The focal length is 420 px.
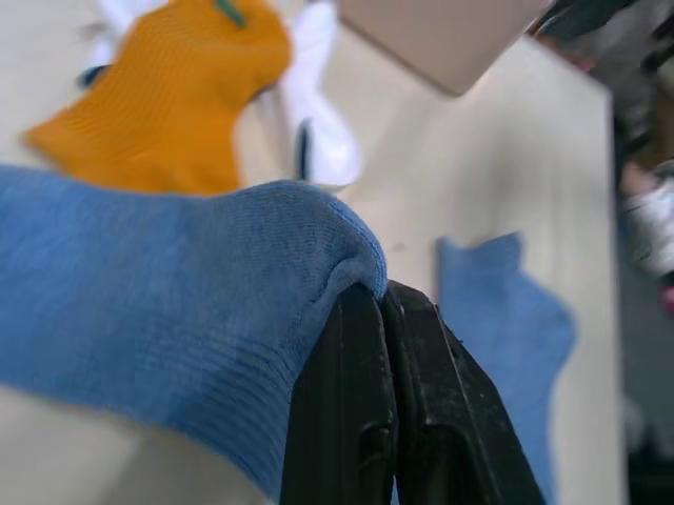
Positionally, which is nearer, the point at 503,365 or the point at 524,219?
the point at 503,365

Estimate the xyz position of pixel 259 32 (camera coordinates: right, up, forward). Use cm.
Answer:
(-5.0, 14.1, 25.9)

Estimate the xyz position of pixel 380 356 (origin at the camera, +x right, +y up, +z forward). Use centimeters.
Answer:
(0.7, -1.6, 6.6)

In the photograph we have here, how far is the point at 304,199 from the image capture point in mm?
100

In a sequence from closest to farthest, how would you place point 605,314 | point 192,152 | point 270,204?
point 270,204 → point 192,152 → point 605,314

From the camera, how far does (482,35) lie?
337 millimetres

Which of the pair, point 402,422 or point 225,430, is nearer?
point 402,422

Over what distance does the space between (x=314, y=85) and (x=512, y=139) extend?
0.23 m

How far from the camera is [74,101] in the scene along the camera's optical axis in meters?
0.20

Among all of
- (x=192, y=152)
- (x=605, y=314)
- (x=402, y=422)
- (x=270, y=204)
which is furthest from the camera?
(x=605, y=314)

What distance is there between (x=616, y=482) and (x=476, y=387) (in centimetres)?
22.4

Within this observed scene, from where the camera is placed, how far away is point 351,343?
0.07 m

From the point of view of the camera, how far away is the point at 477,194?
329mm

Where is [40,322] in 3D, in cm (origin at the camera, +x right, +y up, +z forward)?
(-8.7, -1.9, 12.0)

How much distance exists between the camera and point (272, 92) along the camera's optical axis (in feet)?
0.86

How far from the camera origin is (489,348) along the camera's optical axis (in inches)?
9.20

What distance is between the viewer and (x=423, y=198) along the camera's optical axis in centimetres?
29.4

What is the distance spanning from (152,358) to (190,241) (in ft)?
0.12

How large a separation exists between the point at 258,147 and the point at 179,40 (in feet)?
0.23

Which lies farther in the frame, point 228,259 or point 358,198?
point 358,198

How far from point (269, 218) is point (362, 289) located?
0.04 m

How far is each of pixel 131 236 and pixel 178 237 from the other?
18 mm

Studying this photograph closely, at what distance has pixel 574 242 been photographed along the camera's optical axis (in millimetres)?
348
